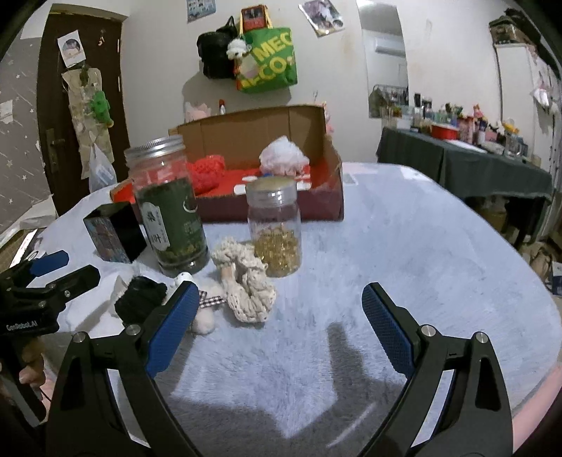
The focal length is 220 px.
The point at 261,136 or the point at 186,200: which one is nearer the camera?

point at 186,200

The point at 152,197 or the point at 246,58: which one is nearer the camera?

point at 152,197

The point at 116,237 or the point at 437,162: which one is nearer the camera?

point at 116,237

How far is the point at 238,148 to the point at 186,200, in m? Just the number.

0.343

